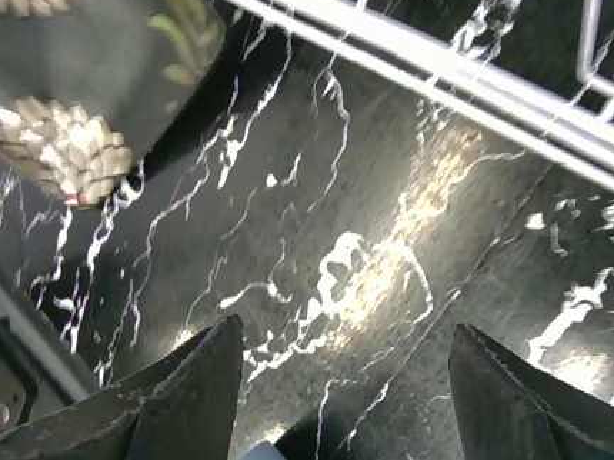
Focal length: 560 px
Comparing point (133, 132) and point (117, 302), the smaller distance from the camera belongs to point (133, 132).
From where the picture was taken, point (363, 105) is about 27 cm away.
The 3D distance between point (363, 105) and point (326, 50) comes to 3 cm.
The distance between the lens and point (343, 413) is 28 cm.
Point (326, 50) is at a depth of 28 cm.
